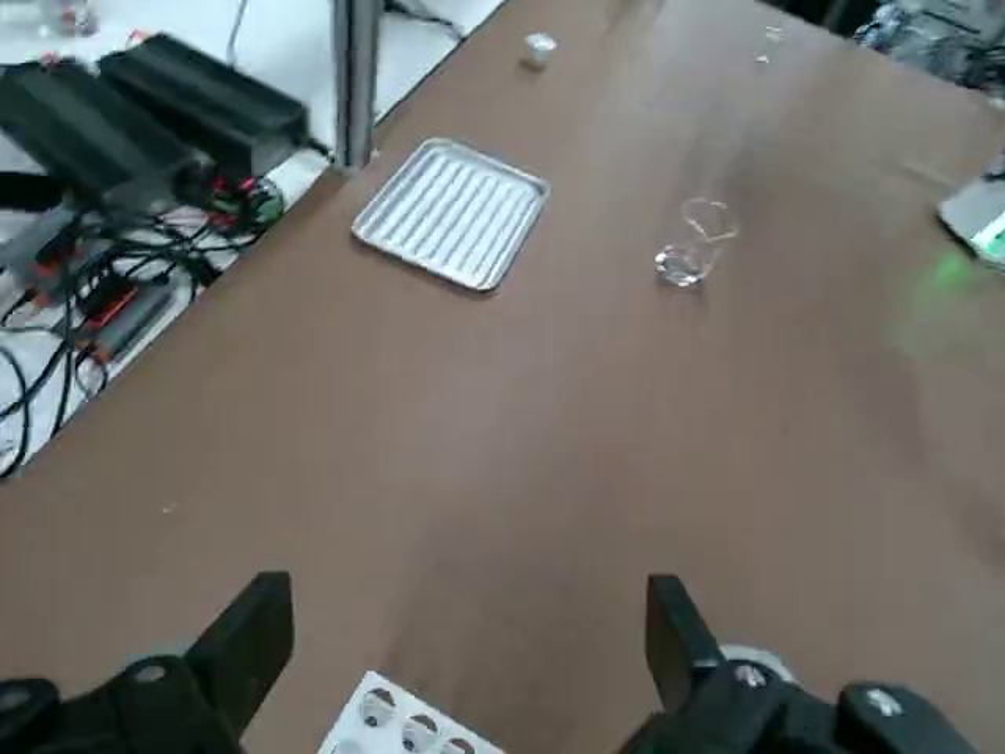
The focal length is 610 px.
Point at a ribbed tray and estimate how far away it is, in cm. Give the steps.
Location: (456, 212)
Edges: (388, 182), (522, 242)
Size in the image = sqrt((522 - 388)^2 + (242 - 182)^2) = 147 px
True size ≈ 20.2 cm
Distance = focal length * true size / size in the image = 610 * 20.2 / 147 = 83.8 cm
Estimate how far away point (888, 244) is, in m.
1.033
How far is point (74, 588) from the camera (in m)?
0.482
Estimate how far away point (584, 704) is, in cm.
51.8
